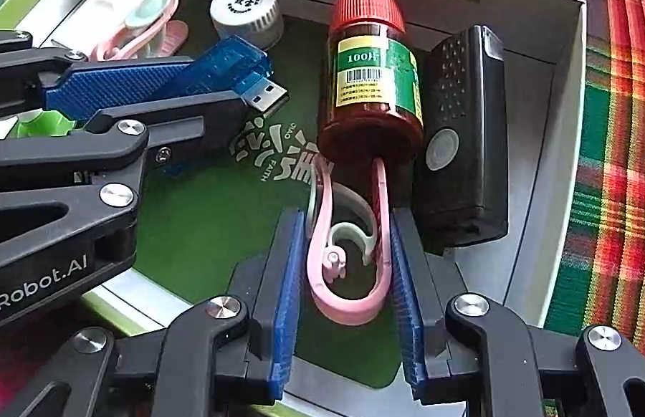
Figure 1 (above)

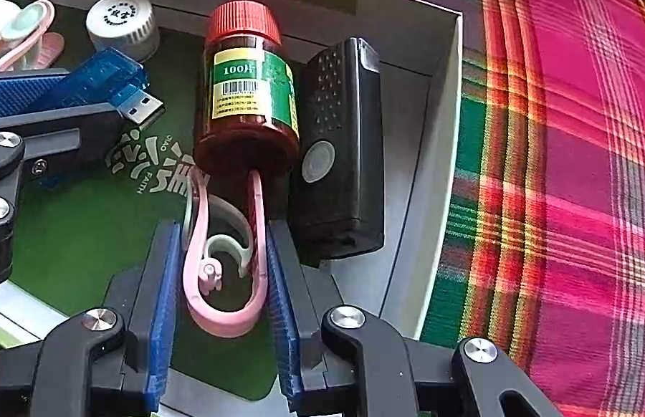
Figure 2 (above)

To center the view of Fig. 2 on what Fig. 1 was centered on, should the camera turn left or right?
left
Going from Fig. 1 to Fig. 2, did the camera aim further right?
yes
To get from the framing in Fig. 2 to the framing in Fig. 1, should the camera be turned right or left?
left
